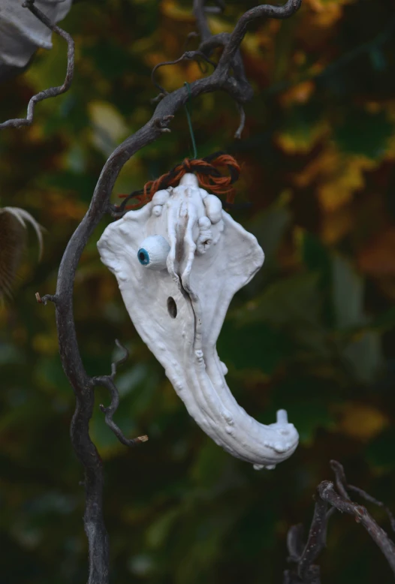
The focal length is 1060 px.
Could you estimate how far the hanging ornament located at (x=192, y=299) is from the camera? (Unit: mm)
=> 503mm
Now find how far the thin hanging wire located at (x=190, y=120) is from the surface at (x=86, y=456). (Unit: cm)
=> 18.0cm
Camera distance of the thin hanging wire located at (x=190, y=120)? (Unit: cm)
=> 55.1cm
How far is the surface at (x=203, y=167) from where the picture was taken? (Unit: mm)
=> 542mm
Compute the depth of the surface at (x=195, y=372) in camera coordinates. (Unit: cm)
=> 51.3cm
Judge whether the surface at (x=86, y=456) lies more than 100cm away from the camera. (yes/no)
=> No
